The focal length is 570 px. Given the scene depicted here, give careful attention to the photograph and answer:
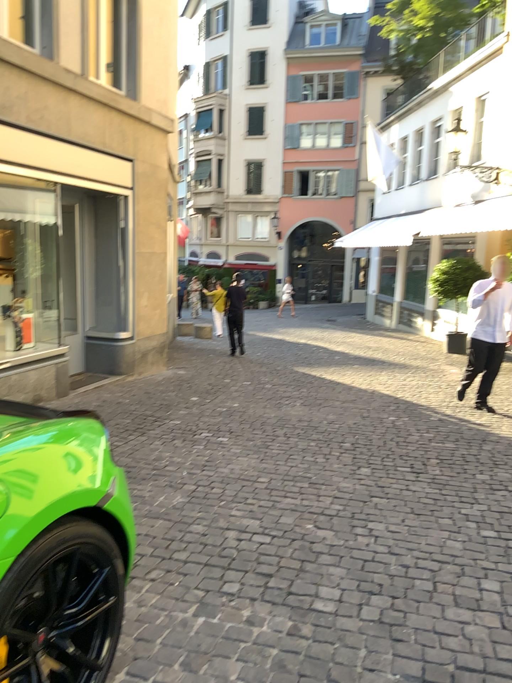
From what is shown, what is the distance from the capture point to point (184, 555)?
2.93 m

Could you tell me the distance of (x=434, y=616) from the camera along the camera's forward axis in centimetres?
243

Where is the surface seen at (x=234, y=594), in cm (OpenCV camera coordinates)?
(-9, 117, 256)

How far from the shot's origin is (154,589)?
2586 millimetres

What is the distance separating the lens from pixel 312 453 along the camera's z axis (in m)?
4.55

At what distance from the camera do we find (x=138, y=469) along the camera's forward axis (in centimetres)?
406

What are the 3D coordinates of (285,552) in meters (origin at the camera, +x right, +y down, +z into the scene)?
(0.16, 1.15, 2.99)

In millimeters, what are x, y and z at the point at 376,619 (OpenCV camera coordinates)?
(513, 1208, 2412)

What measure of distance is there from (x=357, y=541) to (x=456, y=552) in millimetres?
518

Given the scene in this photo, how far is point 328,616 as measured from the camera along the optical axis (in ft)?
7.93

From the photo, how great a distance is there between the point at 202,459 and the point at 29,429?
260 cm

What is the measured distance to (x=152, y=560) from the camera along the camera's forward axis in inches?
112

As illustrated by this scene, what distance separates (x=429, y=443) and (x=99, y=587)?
3574mm

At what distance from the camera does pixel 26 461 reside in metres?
1.56

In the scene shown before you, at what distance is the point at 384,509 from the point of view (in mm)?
3650
